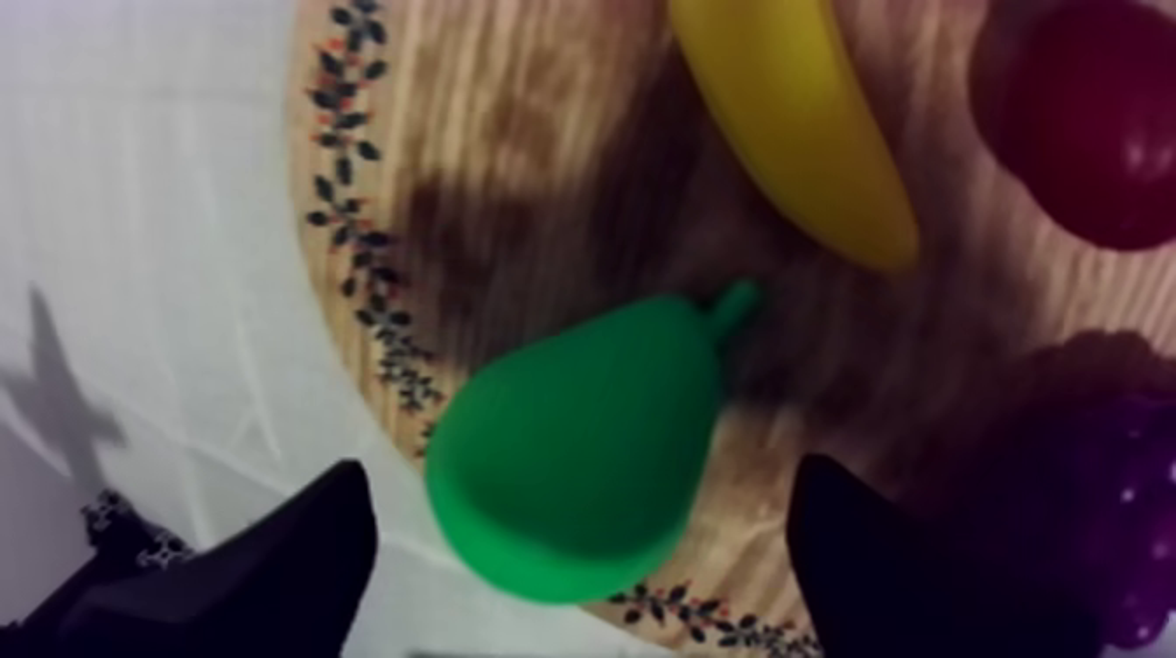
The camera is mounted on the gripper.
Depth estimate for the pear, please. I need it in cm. ~13.9 cm.
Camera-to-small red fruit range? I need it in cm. ~9.0 cm.
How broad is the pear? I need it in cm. ~5.9 cm.
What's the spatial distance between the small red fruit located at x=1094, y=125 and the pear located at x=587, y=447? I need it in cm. ~11.6 cm.
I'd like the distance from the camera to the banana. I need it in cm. ~11.5 cm.
